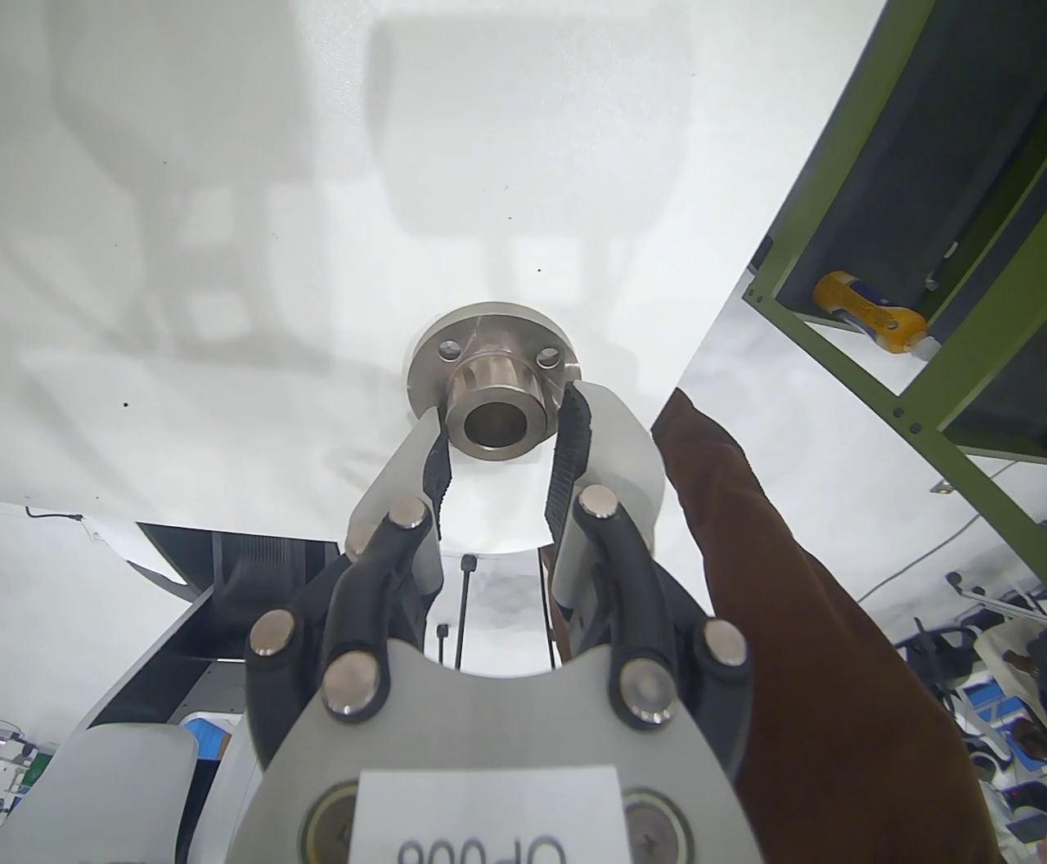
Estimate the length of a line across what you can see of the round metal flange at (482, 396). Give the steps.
Actual size ~ 4.4 cm
Endpoints: (459, 449), (523, 306)
Apparent size = sqrt((523 - 459)**2 + (449 - 306)**2) = 157 px
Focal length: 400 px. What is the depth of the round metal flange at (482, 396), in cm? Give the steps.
Distance from the camera = focal length * actual size / apparent size = 400 * 4.4 / 157 = 11.2 cm
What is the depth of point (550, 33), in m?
0.075
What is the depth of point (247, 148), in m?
0.085
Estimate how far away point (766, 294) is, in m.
0.605
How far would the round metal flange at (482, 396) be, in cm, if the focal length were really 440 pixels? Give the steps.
Distance from the camera = focal length * actual size / apparent size = 440 * 4.4 / 157 = 12.3 cm
